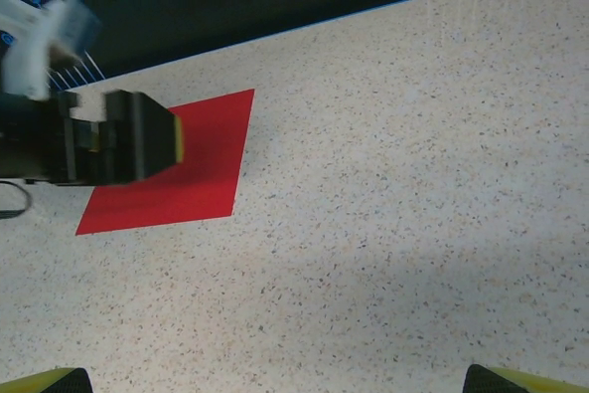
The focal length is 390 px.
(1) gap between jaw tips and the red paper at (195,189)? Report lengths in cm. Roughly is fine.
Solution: Roughly 34 cm.
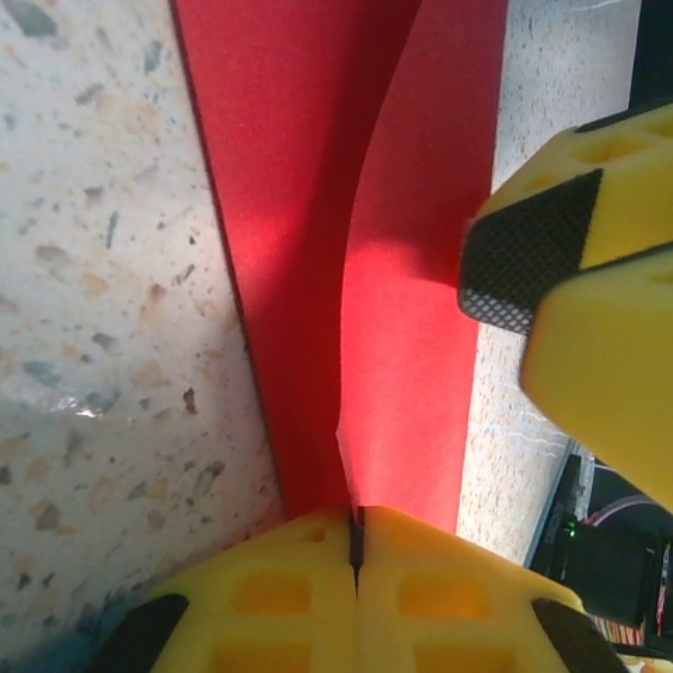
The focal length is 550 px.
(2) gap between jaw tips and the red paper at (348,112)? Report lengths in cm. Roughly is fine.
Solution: Roughly 7 cm.
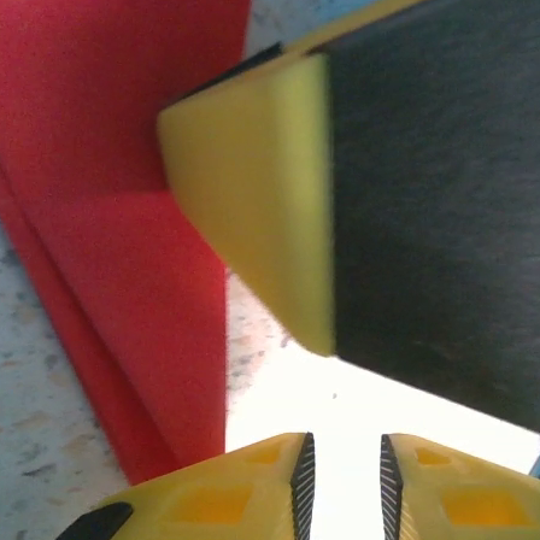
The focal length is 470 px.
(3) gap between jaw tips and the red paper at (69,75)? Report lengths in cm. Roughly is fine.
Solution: Roughly 8 cm.
